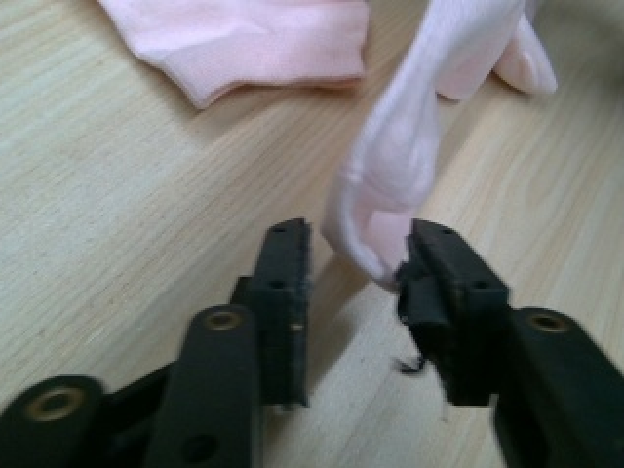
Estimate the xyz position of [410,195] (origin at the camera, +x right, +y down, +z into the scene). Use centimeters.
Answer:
(2.5, -1.0, 10.9)

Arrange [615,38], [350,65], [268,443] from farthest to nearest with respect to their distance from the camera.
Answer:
[615,38], [350,65], [268,443]

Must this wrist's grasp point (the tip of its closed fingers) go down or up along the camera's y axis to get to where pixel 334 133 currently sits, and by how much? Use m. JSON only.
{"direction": "up", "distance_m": 0.042}

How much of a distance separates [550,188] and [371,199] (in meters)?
0.113

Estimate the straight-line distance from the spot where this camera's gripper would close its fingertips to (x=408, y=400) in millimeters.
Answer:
44

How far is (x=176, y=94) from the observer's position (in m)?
0.129

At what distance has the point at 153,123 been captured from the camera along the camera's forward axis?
12.3 cm

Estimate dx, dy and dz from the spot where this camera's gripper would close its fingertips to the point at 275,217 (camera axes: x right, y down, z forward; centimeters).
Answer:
(-2.3, -1.2, 1.3)

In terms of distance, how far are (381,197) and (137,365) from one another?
0.071 meters

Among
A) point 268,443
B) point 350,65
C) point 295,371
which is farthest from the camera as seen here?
point 350,65

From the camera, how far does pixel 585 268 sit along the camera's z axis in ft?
0.537

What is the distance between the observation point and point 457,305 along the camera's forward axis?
0.243 feet

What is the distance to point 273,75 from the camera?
0.133 meters

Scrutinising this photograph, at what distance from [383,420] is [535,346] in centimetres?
6.6

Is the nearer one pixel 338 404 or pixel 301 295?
pixel 301 295

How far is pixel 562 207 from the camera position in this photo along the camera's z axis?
17.0 cm

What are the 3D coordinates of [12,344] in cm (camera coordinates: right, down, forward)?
(-6.7, 2.5, 9.6)

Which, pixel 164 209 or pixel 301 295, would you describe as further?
pixel 164 209

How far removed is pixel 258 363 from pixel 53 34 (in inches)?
4.57

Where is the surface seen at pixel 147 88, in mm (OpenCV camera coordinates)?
(-49, -43, 126)

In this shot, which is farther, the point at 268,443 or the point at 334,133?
the point at 334,133

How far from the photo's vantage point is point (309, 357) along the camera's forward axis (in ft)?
0.381

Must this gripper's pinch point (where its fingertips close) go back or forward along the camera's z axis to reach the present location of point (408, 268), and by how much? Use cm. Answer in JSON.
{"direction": "back", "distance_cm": 1.9}

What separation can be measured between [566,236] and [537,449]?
5.00 inches

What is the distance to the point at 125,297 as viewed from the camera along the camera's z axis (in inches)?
4.18

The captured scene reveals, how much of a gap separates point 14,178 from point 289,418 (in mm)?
92

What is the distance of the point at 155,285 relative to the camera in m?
0.109
